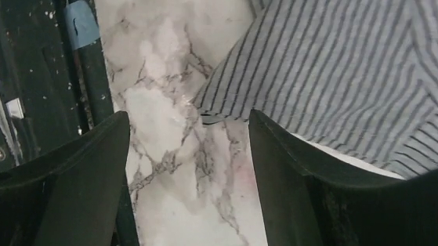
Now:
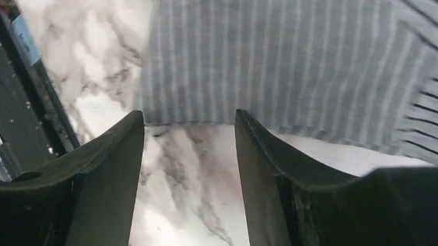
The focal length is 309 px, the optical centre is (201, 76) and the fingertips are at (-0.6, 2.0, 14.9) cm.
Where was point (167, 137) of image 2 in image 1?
[207, 135]
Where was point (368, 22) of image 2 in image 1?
[398, 75]
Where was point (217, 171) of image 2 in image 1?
[244, 168]
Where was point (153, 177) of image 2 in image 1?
[182, 167]
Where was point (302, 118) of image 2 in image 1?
[329, 132]
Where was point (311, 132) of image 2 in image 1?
[331, 142]
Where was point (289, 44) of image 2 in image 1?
[342, 76]
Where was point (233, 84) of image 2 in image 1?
[290, 96]
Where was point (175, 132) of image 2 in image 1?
[216, 131]
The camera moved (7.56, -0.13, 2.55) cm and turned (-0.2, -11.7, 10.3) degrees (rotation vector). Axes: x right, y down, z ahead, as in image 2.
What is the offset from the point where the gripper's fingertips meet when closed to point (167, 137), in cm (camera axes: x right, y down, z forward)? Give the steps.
Match in image 1: (207, 135)
Lens distortion: small
Without the rotation = (207, 135) rotated by (0.2, 11.7, -10.3) degrees = (282, 128)
Shift in x = 282 - 167 = 115 px
Pixels from centre = 282 - 201 = 81 px
Depth = (focal length * move right - pixels from centre * move ahead) / shift = (309 * 7.56 - 81 * 2.55) / 115 = (2336.04 - 206.55) / 115 = 2129.49 / 115 = 18.5 cm
Right of the camera = (x - centre x) * depth / focal length = (167 - 201) * 18.5 / 309 = -2.0 cm
Down from the camera = (y - centre y) * depth / focal length = (137 - 76) * 18.5 / 309 = 3.7 cm
From the fingertips = (right, down, depth) - fingertips = (-2.0, 3.7, 18.5) - (-0.6, 2.0, 14.9) = (-1.4, 1.7, 3.6) cm
Between the fingers? no
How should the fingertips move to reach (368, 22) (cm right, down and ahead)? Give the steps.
Match in image 1: (398, 75)
Lens distortion: small
Without the rotation = (398, 75) rotated by (0.2, 11.7, -10.3) degrees = (497, 26)
Shift in x = 497 - 368 = 129 px
Pixels from centre = 497 - 201 = 296 px
Depth = (focal length * move right - pixels from centre * move ahead) / shift = (309 * 7.56 - 296 * 2.55) / 129 = (2336.04 - 754.8) / 129 = 1581.24 / 129 = 12.3 cm
Right of the camera = (x - centre x) * depth / focal length = (368 - 201) * 12.3 / 309 = 6.6 cm
Down from the camera = (y - centre y) * depth / focal length = (22 - 76) * 12.3 / 309 = -2.1 cm
From the fingertips = (right, down, depth) - fingertips = (6.6, -2.1, 12.3) - (-0.6, 2.0, 14.9) = (7.2, -4.1, -2.6) cm
Between the fingers? no
